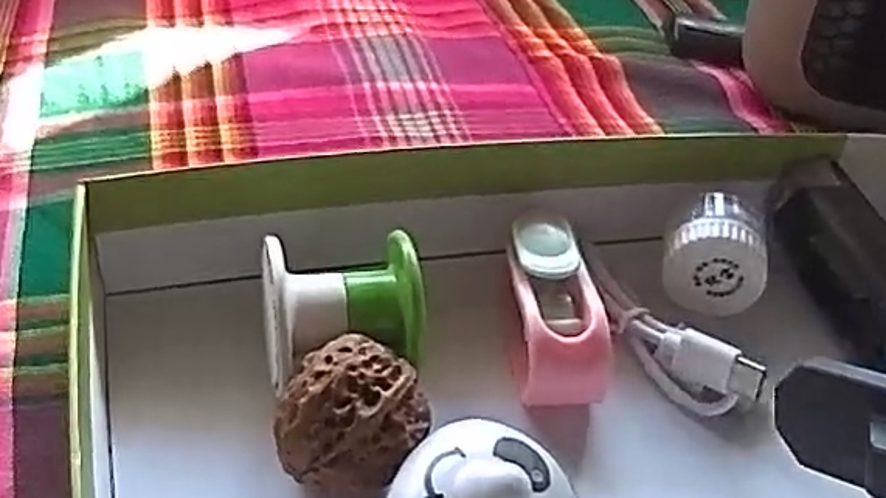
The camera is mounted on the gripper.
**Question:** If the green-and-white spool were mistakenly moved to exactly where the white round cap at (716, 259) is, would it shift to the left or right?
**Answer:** right

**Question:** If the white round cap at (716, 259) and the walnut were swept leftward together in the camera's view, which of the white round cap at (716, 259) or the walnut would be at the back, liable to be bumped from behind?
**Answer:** the white round cap

